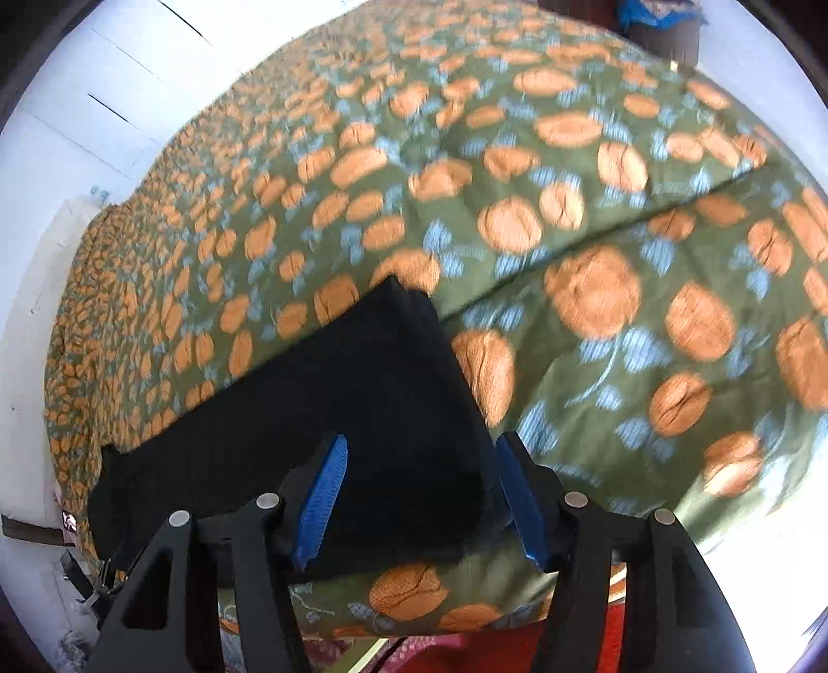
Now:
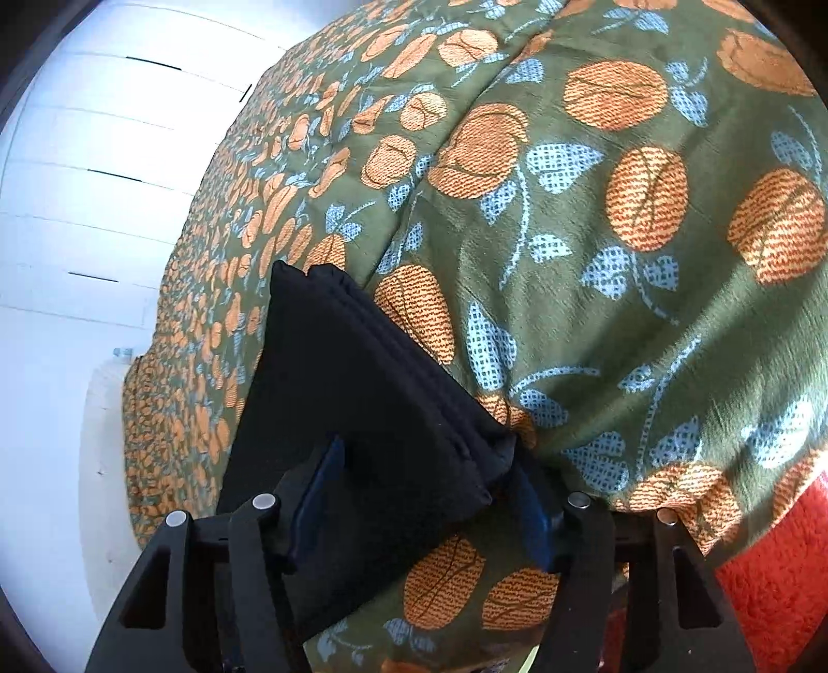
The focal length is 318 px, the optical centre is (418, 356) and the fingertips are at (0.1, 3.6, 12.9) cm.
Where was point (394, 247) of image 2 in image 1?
[487, 311]
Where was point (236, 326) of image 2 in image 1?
[261, 253]
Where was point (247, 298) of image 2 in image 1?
[286, 234]
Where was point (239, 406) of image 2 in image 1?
[240, 339]
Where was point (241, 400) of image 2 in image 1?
[246, 336]
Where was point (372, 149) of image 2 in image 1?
[498, 200]
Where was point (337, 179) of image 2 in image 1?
[447, 196]
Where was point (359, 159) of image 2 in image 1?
[481, 197]
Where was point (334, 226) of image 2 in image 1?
[434, 250]
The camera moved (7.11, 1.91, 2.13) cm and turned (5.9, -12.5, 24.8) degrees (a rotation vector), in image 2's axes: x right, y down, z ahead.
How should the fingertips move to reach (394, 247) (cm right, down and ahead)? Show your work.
Match in image 1: (487, 311)
Lens distortion: small
With the camera's turn undone = (487, 311) rotated by (-5.9, 12.5, -24.8) degrees = (540, 300)
Disparity in x = 540 - 394 = 146 px
Pixels from centre = 540 - 418 = 122 px
Depth = (focal length × move right - pixels from centre × move ahead) / disparity = (318 × 7.11 - 122 × 2.13) / 146 = (2260.98 - 259.86) / 146 = 2001.12 / 146 = 13.7 cm
Right of the camera ≈ -1.1 cm
Down from the camera ≈ -4.9 cm
From the fingertips = (right, down, depth) - fingertips = (-1.1, -4.9, 13.7) - (0.1, 3.6, 12.9) = (-1.2, -8.5, 0.8) cm
Between the fingers? no
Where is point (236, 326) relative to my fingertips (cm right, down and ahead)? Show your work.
Match in image 1: (261, 253)
Lens distortion: noticeable, but triangulation still works here
With the camera's turn undone = (261, 253) rotated by (-5.9, 12.5, -24.8) degrees = (322, 348)
Disparity in x = 322 - 236 = 86 px
Pixels from centre = 322 - 418 = -96 px
Depth = (focal length × move right - pixels from centre × move ahead) / disparity = (318 × 7.11 - (-96) × 2.13) / 86 = (2260.98 - (-204.48)) / 86 = 2465.46 / 86 = 28.7 cm
Right of the camera ≈ -18.7 cm
Down from the camera ≈ -3.1 cm
From the fingertips = (right, down, depth) - fingertips = (-18.7, -3.1, 28.7) - (0.1, 3.6, 12.9) = (-18.8, -6.7, 15.8) cm
Between the fingers? no
